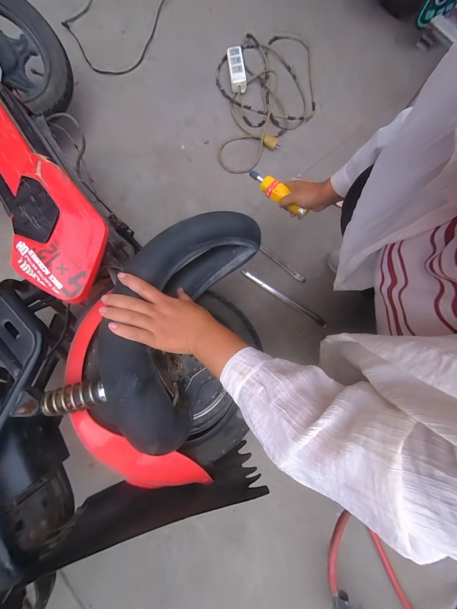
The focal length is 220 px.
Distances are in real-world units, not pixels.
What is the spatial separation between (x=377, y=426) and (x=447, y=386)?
7.1 centimetres

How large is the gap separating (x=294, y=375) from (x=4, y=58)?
1.071 metres

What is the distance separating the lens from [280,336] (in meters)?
0.650

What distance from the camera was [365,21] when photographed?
0.890 meters

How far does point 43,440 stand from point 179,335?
0.367 meters

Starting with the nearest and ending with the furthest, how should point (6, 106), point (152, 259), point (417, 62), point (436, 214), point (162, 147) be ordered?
point (436, 214) → point (152, 259) → point (6, 106) → point (162, 147) → point (417, 62)

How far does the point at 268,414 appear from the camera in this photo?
0.812ft

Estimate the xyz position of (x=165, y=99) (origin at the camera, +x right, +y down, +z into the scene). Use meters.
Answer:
(-0.233, -0.757, 0.830)

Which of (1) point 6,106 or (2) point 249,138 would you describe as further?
(2) point 249,138

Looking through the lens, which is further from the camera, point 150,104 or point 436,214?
point 150,104

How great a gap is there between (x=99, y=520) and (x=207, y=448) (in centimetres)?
22.4

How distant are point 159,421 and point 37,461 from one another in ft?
0.994

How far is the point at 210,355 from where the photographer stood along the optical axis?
0.301 metres

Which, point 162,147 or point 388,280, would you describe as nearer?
point 388,280

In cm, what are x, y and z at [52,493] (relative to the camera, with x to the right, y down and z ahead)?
(-35.9, 38.8, 46.0)

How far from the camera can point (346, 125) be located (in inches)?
32.25

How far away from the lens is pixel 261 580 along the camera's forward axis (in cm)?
51.0

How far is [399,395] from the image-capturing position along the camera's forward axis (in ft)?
0.632

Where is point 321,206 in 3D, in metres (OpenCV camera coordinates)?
(0.218, -0.229, 0.526)

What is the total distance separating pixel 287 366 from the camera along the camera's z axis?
28.1cm

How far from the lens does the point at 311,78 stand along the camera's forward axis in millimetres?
861

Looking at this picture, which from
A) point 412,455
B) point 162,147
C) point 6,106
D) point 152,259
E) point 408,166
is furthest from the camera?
point 162,147

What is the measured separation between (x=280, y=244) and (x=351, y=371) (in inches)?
17.28
